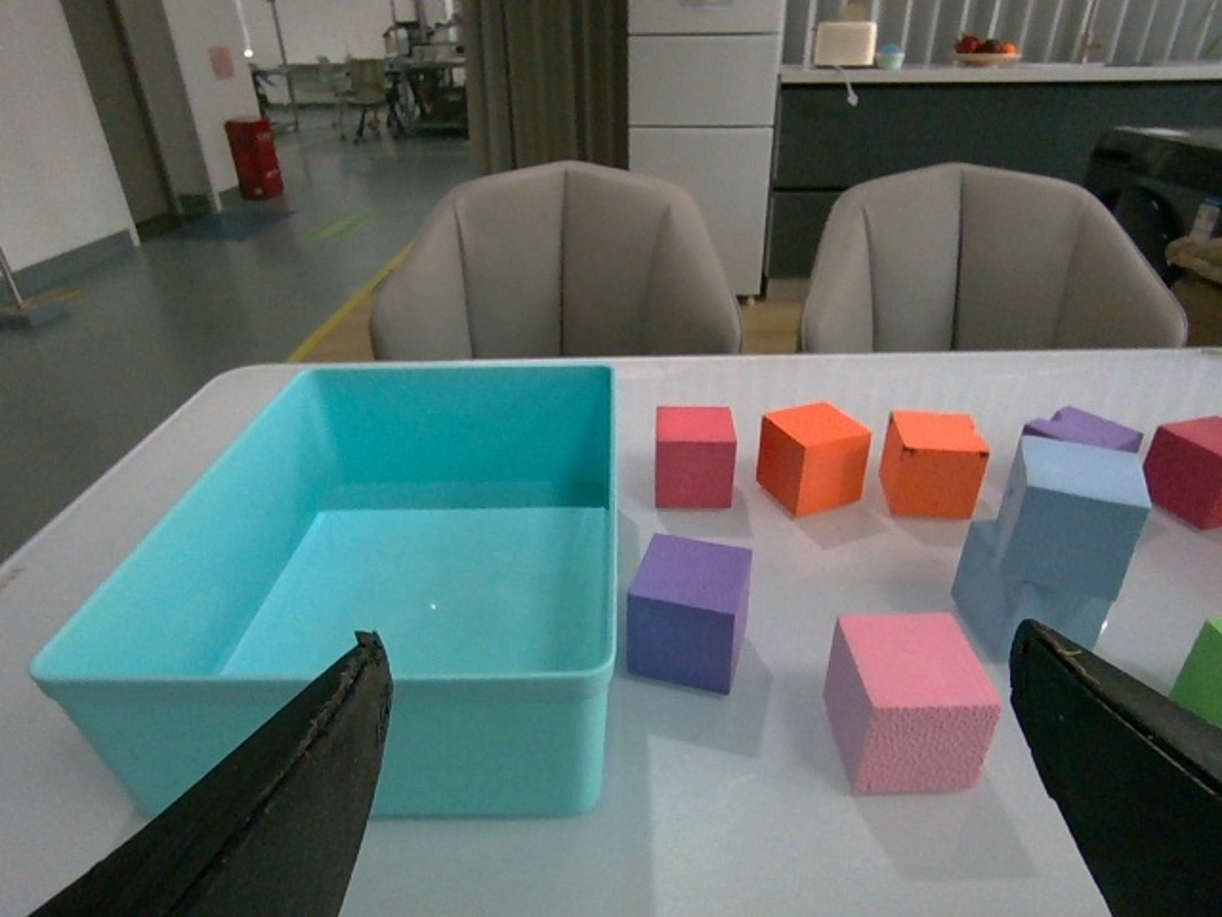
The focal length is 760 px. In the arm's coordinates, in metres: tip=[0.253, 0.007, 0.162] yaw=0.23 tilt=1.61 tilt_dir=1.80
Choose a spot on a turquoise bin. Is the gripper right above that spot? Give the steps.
Turquoise bin: pixel (411, 660)
Where the gripper would land: below the picture
Gap right in the picture ~ -0.117 m
Gap up in the picture ~ 0.266 m
Picture right, in the arm's axes = (cos(yaw), sin(yaw)) = (cos(0.23), sin(0.23)) = (0.974, 0.228)
Picture up, in the arm's axes = (-sin(yaw), cos(yaw)) = (-0.228, 0.974)
Move = gap right * picture right + gap up * picture up = -0.117 * (0.974, 0.228) + 0.266 * (-0.228, 0.974) = (-0.175, 0.232) m
New position = tip + move = (0.253, 0.007) + (-0.175, 0.232) = (0.078, 0.239) m
Length of the move = sqrt((-0.175)**2 + 0.232**2) = 0.291 m
Lined up (within 0.02 m)? 0.291 >= 0.02, so no
